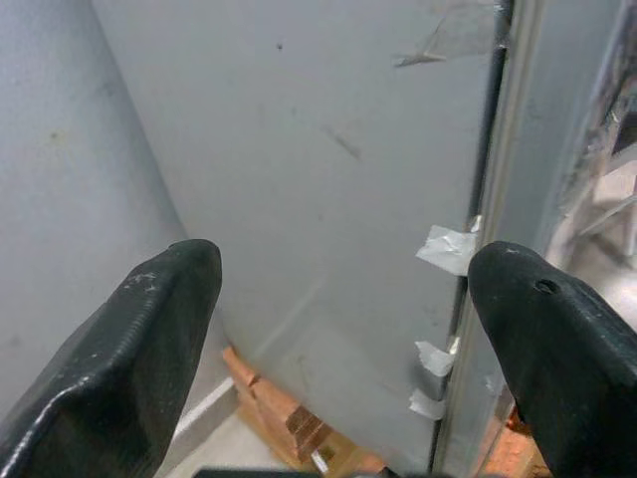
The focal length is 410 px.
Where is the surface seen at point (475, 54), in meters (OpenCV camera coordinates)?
(0.074, -0.088, 0.192)

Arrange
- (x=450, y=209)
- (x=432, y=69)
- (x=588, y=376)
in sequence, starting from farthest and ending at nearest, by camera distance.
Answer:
(x=450, y=209), (x=432, y=69), (x=588, y=376)

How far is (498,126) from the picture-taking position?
0.677 ft

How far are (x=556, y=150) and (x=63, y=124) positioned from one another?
20.45 inches

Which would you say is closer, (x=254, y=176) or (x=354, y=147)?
(x=354, y=147)

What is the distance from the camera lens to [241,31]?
11.34 inches

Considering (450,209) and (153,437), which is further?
(450,209)

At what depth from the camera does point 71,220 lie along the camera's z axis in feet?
1.73

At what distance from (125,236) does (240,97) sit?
0.35m

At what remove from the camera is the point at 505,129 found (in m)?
0.20

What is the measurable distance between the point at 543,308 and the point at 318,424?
742 mm

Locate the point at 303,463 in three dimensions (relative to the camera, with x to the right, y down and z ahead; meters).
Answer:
(-0.032, 0.420, 0.761)

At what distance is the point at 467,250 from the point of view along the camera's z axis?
263 mm

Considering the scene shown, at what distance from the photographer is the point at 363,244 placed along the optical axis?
329 millimetres

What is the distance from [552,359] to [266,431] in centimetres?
83.7

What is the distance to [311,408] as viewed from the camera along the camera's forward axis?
666mm

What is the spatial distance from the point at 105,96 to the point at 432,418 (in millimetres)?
534

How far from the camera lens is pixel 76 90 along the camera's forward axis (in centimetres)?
48.2

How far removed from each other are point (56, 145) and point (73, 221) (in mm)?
99

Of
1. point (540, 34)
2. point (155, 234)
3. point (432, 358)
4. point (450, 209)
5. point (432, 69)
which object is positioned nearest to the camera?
point (540, 34)

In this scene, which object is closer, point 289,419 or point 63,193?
point 63,193

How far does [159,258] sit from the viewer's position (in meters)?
0.08

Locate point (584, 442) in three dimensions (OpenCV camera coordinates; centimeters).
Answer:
(4.2, 3.2, 6.4)
